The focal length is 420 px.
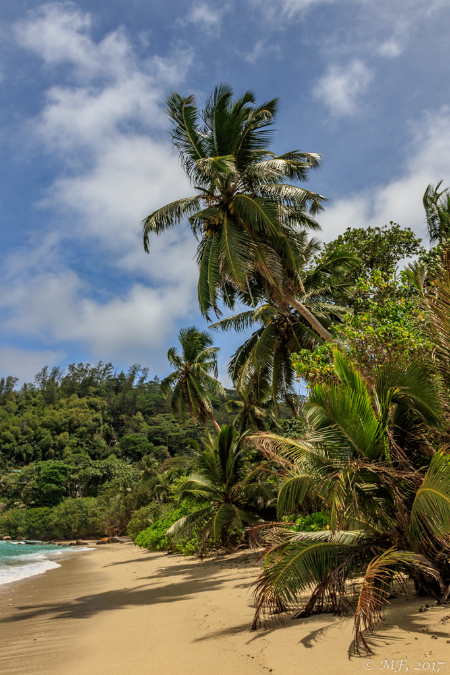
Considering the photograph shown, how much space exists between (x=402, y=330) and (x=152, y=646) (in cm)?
610

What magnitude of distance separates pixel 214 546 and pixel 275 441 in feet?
41.4

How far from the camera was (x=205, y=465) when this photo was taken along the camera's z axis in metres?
15.8

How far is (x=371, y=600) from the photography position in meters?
3.97

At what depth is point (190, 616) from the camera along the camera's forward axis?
710 centimetres

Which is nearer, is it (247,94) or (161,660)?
(161,660)

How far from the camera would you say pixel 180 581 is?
38.1 ft

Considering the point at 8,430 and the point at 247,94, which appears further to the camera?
the point at 8,430

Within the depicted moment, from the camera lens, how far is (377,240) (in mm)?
13742

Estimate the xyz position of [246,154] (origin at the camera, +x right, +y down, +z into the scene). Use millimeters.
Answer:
(622, -5227, 11969)

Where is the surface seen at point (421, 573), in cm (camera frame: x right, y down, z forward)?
(237, 285, 506)

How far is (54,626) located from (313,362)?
6.81 m

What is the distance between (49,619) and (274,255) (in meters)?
9.46

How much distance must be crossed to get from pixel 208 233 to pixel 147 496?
29322 mm

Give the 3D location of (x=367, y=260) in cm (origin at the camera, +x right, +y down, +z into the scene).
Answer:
(478, -258, 1407)

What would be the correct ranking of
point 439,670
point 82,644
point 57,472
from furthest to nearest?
point 57,472 → point 82,644 → point 439,670

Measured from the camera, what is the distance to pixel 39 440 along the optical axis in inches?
2958

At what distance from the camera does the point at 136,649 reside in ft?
17.9

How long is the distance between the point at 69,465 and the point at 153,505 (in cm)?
3320

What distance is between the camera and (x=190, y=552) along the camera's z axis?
56.1 ft

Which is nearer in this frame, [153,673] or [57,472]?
[153,673]

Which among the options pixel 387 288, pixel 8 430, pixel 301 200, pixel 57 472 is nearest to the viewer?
pixel 387 288

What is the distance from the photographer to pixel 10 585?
1438cm
